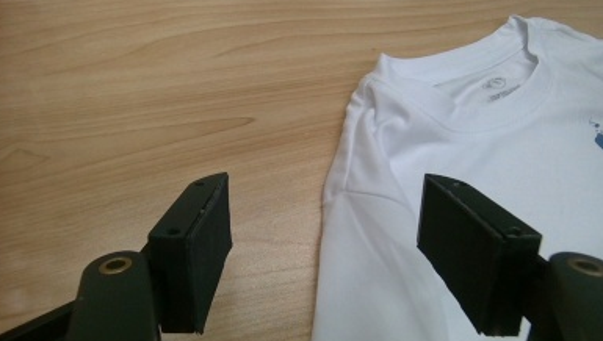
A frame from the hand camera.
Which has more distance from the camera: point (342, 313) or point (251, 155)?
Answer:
point (251, 155)
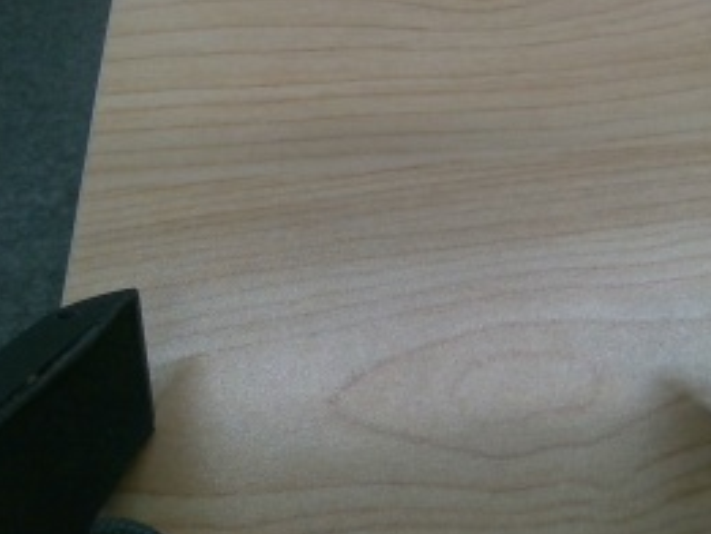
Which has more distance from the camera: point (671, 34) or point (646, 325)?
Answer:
point (671, 34)
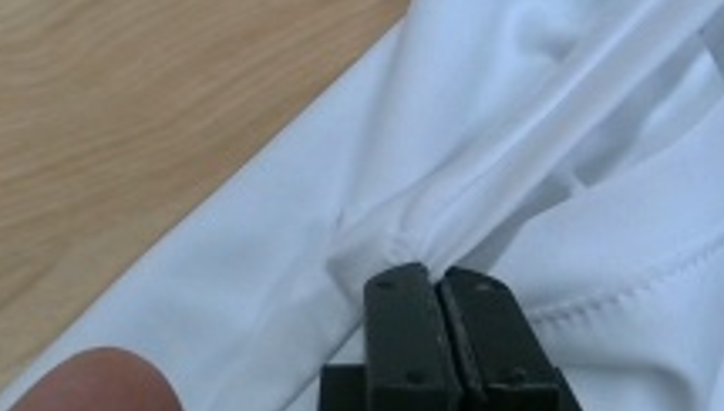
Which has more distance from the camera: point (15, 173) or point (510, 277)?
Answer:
point (15, 173)
